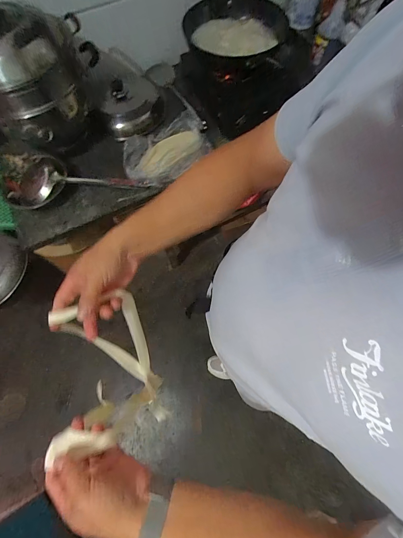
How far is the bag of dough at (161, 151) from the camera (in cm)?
86.5
